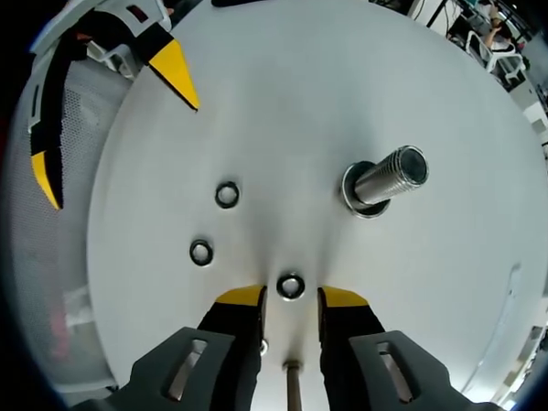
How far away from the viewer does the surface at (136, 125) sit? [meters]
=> About 0.150 m from the camera.
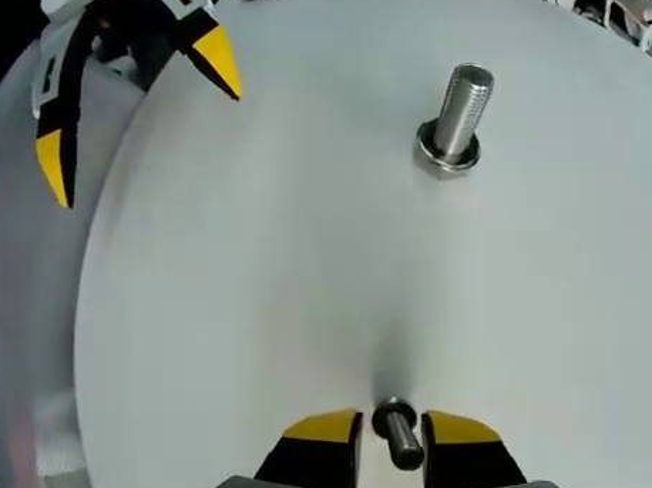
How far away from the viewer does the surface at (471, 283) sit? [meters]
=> About 0.140 m from the camera.
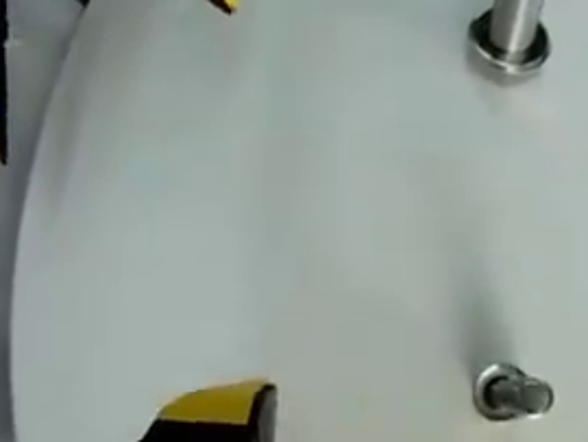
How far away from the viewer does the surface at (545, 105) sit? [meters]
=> About 0.176 m from the camera.
